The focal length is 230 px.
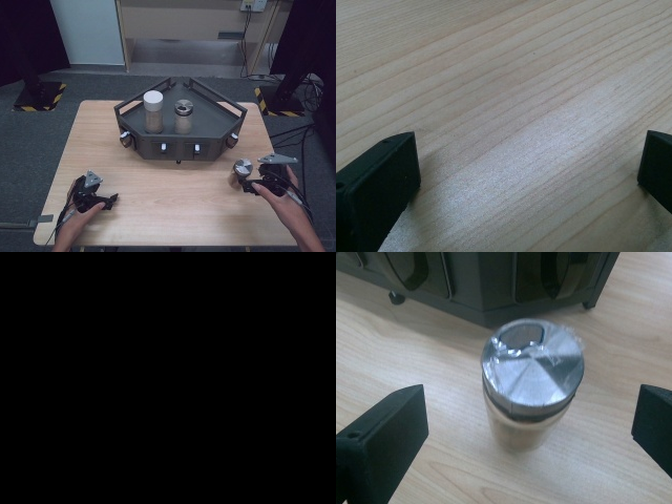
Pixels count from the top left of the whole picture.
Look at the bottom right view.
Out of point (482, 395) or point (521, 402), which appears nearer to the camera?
point (521, 402)

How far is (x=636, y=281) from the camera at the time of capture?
295mm

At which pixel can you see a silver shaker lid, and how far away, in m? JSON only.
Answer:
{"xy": [529, 382], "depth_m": 0.113}

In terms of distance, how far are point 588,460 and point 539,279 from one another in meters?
0.16

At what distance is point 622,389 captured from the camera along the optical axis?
224mm

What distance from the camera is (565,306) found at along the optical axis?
27.5cm

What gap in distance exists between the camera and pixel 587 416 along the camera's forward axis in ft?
0.70

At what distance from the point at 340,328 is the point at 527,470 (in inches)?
10.17

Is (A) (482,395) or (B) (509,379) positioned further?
(A) (482,395)

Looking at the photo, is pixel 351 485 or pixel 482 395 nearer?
pixel 351 485

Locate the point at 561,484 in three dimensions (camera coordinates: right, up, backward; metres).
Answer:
(0.047, -0.088, -0.186)

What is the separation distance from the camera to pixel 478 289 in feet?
0.62

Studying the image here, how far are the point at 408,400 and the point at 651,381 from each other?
23.8 centimetres

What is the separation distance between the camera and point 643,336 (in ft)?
0.84

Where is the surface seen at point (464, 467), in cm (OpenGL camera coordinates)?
(-3.3, -7.6, -19.4)

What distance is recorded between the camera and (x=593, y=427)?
0.21 m

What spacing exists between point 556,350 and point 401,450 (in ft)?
0.28

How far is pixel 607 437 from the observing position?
0.667 feet
